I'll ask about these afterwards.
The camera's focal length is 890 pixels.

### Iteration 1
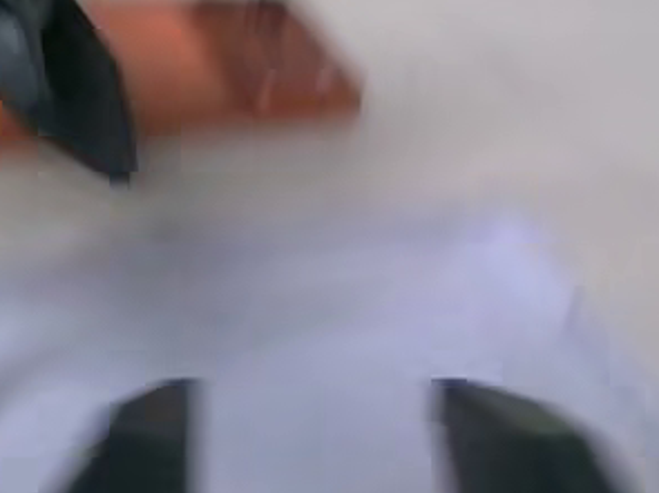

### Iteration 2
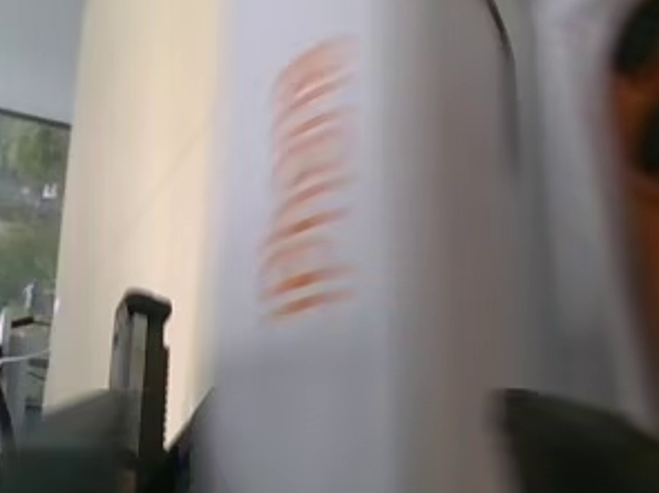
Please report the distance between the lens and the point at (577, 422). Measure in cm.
9.0 centimetres
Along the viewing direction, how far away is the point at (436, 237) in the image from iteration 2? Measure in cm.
10.6 centimetres
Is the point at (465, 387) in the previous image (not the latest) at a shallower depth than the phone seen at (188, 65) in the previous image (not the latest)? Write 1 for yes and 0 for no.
1
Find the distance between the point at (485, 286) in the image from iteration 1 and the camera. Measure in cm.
26.8 centimetres
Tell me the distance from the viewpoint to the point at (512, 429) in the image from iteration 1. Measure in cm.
8.1 centimetres
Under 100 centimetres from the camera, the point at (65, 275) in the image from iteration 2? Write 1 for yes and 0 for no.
1
